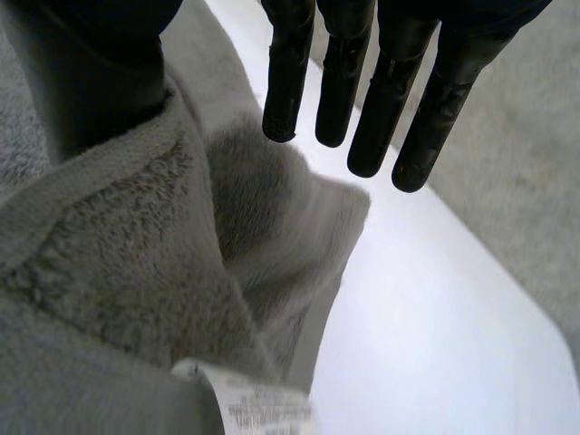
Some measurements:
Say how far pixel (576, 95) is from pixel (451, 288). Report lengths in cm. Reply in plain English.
Measured in 3D, the distance from pixel (576, 95) to pixel (451, 288) is 32.7 centimeters.
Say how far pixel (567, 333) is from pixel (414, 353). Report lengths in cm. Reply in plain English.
Measured in 3D, the distance from pixel (567, 333) to pixel (414, 353) is 45.2 centimeters.
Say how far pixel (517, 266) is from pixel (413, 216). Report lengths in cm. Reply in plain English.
Measured in 3D, the distance from pixel (517, 266) to pixel (413, 216) is 23.4 centimeters.
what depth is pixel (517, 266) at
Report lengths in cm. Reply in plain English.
The camera sees pixel (517, 266) at a depth of 57.6 centimeters.
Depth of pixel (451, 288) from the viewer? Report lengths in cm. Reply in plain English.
Looking through the camera, pixel (451, 288) is about 40.5 centimeters away.
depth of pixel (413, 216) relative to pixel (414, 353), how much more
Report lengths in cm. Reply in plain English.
Pixel (413, 216) sits deeper in the scene than pixel (414, 353), by 20.2 centimeters.
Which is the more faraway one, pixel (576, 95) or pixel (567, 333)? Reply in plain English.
Of pixel (576, 95) and pixel (567, 333), the one sitting further away is pixel (567, 333).
